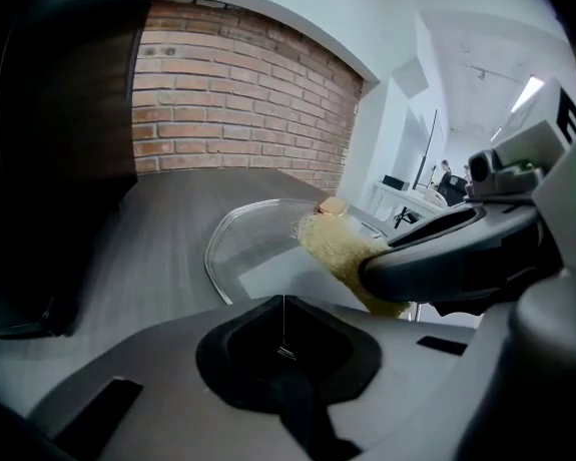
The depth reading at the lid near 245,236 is 21.7 cm.
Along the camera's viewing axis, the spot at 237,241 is 20.3 cm out.
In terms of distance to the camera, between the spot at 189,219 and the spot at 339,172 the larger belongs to the spot at 339,172.
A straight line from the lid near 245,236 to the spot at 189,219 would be 10.6 cm long.
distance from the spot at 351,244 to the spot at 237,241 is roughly 15.2 cm
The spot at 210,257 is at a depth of 16.6 cm.
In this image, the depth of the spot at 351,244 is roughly 10.3 cm.
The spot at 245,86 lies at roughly 43.4 cm from the camera.
